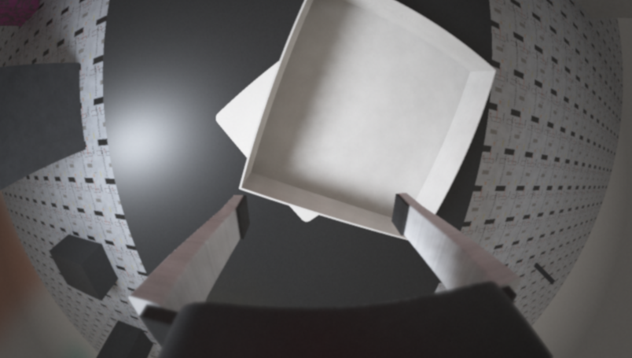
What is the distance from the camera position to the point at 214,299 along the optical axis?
1.591 feet

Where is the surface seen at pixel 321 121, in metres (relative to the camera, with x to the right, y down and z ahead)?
(0.009, -0.089, 0.350)

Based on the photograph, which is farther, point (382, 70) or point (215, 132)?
point (215, 132)

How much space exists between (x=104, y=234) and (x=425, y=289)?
2.05 m

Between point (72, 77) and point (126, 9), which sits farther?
point (72, 77)

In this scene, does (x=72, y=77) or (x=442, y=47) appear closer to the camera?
(x=442, y=47)

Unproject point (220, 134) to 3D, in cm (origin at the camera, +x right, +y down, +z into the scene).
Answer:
(-15.5, -7.3, 35.0)

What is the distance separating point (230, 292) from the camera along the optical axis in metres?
0.47

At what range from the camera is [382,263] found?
0.46m

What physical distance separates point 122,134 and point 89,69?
1.28 metres

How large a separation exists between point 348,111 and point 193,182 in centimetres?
29.4

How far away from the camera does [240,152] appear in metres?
0.36

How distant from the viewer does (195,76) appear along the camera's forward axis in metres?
0.31

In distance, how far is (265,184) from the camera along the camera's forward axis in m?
0.35

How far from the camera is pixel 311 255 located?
44.2cm

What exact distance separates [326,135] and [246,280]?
35.3 centimetres

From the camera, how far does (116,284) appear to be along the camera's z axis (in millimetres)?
1422
